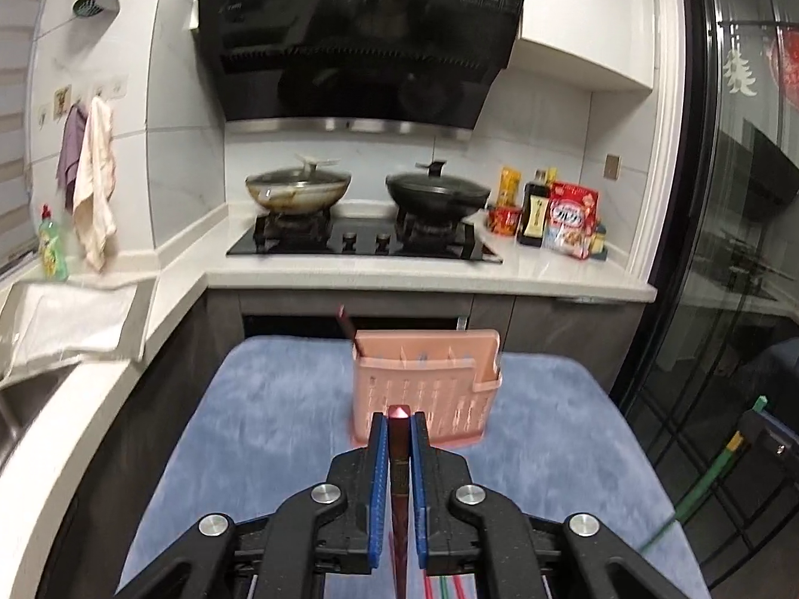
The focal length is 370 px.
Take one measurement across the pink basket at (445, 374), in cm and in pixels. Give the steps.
Actual size ≈ 17.9 cm
Edge pixels: (354, 386), (499, 386)
Apparent size = 499 - 354 = 145 px
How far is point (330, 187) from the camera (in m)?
0.964
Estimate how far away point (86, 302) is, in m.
0.587
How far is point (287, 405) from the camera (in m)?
0.524
